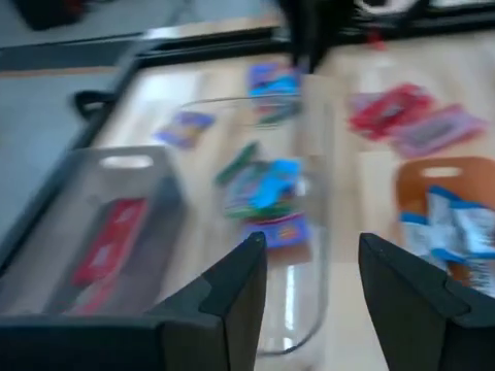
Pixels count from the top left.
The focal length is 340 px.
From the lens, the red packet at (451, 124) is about 42.4 cm away.
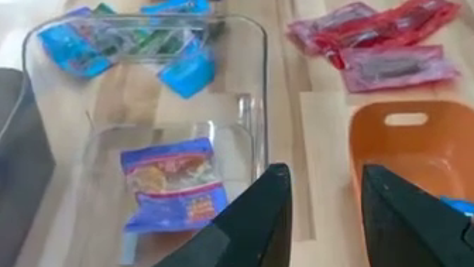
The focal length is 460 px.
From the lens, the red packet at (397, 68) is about 45.8 cm away.
